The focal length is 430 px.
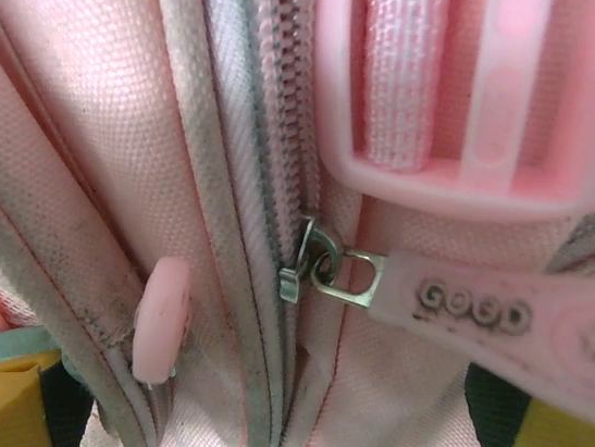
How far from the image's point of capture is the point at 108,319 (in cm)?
8.0

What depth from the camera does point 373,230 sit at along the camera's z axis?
0.078 meters

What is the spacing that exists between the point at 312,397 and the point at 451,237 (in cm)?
5.2

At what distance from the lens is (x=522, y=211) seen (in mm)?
64

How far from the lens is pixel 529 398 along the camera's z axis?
75 millimetres

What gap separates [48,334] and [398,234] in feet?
0.236

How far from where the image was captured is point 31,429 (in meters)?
0.072

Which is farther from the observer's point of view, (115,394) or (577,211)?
(115,394)

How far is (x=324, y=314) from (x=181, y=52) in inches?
2.22

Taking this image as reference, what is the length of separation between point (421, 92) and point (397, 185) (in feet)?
0.047

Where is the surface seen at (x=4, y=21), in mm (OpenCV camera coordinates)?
(-44, -31, 62)

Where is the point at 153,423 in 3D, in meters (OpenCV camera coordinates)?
(-0.033, 0.046, 0.097)

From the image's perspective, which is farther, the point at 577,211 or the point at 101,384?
the point at 101,384

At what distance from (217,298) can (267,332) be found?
0.040 feet

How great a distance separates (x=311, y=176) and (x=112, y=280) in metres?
0.043

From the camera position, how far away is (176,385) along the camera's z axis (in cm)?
10.2

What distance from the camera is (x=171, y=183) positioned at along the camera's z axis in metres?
0.069

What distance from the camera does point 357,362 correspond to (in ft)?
0.303

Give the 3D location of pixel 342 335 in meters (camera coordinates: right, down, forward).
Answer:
(0.009, 0.023, 0.090)

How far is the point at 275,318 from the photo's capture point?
85mm
